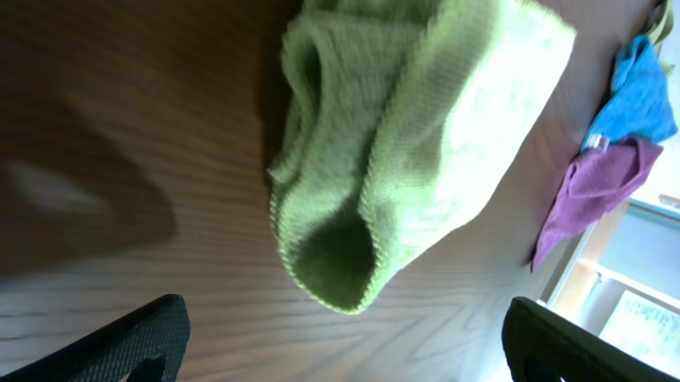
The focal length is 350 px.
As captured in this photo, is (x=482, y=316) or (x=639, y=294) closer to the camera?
(x=482, y=316)

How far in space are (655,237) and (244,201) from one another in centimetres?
348.3

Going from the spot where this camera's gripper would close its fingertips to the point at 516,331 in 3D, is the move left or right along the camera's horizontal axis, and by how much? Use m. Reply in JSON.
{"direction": "right", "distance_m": 0.046}

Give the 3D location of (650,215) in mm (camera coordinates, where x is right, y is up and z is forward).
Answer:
(2379, -188, 2631)

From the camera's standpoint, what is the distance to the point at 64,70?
0.251 ft

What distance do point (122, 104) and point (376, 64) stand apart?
0.065 m

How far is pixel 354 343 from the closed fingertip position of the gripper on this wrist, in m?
0.162

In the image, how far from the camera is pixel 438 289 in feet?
1.047

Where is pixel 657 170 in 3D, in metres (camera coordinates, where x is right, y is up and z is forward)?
(1.283, 0.087, 1.391)

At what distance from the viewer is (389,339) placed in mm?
285

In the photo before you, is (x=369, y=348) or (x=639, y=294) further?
(x=639, y=294)

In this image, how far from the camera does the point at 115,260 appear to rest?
4.00 inches

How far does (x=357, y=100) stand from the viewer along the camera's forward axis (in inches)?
3.27

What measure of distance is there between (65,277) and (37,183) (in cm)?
2.9

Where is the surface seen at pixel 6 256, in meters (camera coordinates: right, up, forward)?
(-0.082, -0.016, 0.083)

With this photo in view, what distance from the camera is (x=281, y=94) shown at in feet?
0.389

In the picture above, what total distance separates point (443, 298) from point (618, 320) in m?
3.410

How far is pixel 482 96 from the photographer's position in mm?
119

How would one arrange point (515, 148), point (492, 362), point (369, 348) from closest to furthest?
point (515, 148), point (369, 348), point (492, 362)

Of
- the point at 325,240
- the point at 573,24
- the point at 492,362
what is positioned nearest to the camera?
the point at 325,240

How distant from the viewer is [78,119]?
0.082 meters

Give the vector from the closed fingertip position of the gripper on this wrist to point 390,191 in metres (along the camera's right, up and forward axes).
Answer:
(0.015, 0.034, 0.008)

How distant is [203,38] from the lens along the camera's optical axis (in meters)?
0.094

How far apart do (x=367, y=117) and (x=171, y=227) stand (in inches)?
2.83

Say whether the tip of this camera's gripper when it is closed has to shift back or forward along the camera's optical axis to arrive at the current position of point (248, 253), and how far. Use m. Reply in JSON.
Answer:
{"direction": "forward", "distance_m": 0.042}

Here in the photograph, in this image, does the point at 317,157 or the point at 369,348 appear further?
the point at 369,348

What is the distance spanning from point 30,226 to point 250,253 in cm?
6.9
